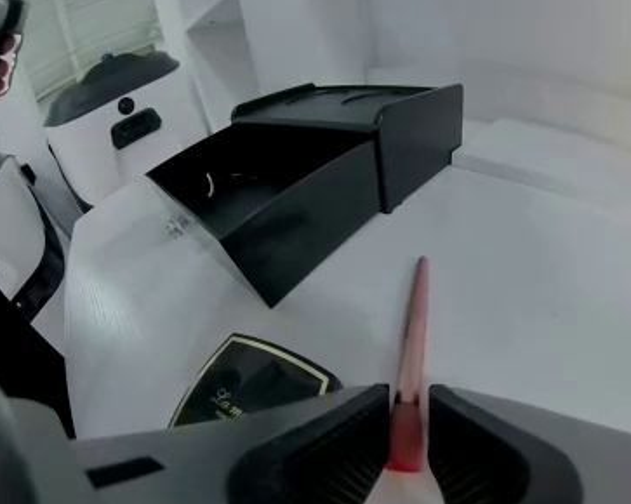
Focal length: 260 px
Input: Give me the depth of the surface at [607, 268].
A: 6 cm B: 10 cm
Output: B
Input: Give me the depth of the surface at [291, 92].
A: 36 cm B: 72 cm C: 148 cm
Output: A
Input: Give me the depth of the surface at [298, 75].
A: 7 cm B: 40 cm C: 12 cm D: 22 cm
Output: B
